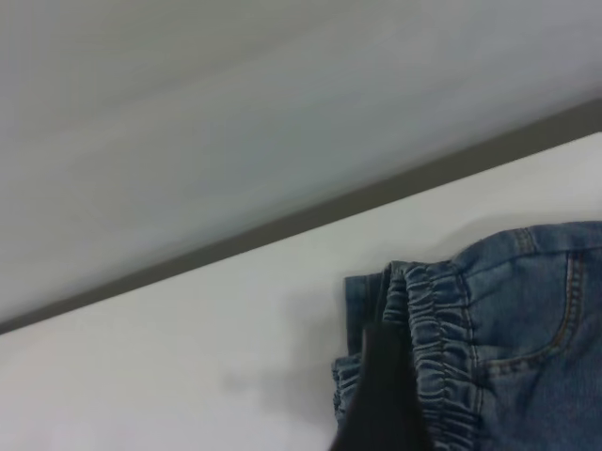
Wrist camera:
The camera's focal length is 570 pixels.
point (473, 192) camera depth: 43.2 centimeters
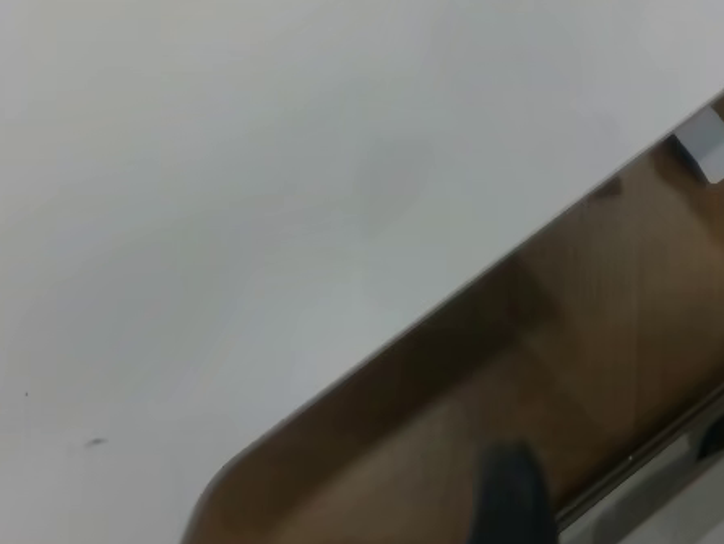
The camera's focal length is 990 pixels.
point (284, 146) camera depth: 38.2 centimeters
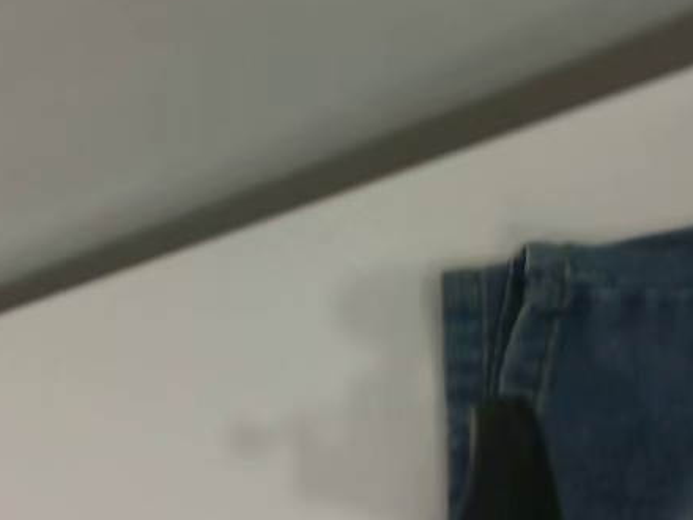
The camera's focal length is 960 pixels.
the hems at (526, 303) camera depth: 37.8 centimeters
